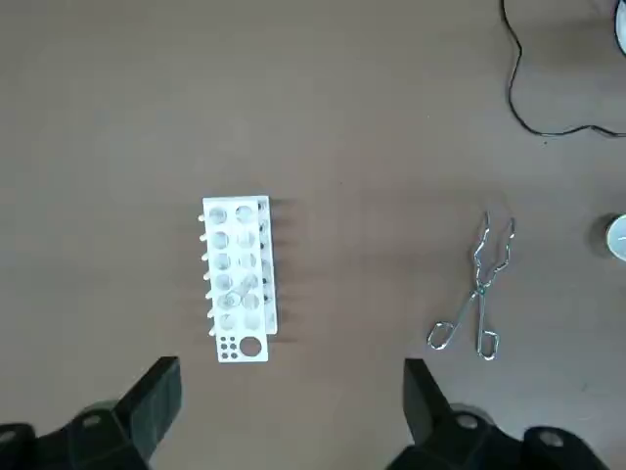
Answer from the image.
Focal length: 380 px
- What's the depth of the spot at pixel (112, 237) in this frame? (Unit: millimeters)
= 602
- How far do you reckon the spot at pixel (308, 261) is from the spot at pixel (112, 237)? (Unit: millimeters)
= 315
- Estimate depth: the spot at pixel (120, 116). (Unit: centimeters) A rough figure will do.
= 57
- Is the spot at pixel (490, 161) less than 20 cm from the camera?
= No
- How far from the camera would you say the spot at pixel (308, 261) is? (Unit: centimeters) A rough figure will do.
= 59
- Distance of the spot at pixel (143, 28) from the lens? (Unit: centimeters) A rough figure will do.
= 54
